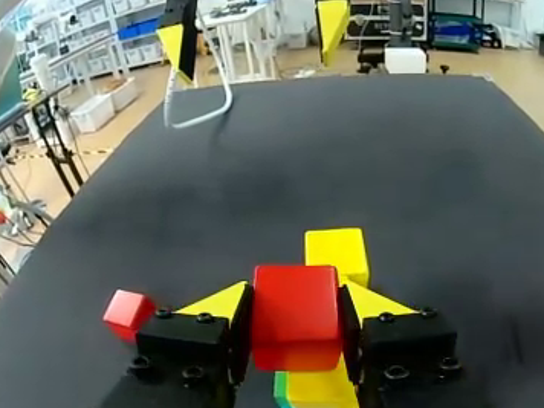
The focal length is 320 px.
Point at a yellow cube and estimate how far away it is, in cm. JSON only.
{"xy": [340, 248], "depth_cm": 15.9}
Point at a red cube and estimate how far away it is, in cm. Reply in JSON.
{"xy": [130, 309], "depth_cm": 19.4}
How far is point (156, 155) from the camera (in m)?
0.43
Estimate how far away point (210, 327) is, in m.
0.07
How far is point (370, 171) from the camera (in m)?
0.35
